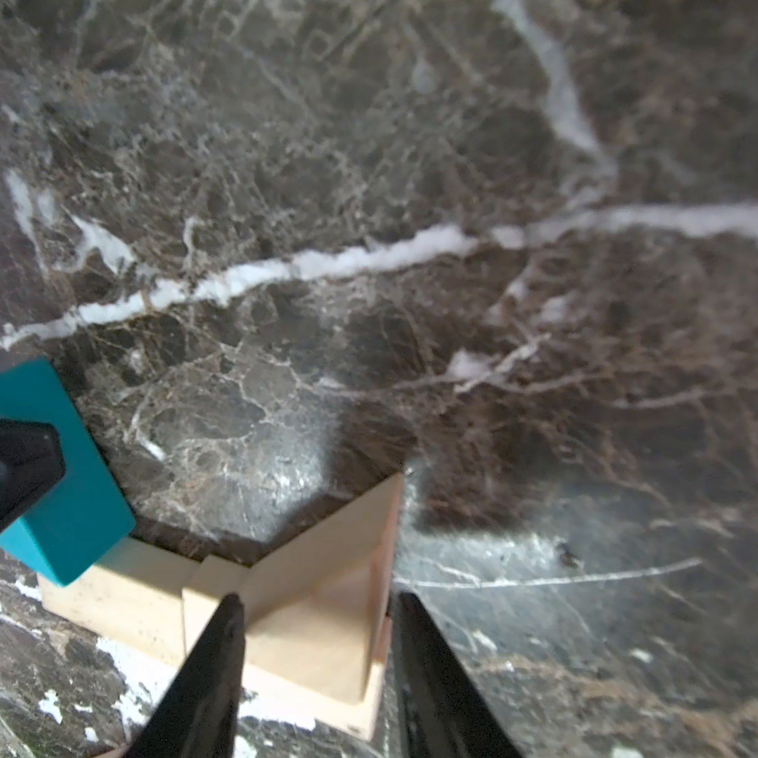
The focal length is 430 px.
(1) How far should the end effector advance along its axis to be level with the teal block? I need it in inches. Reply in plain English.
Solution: Roughly 1.4in ahead of the tips.
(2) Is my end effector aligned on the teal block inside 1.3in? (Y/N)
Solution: N
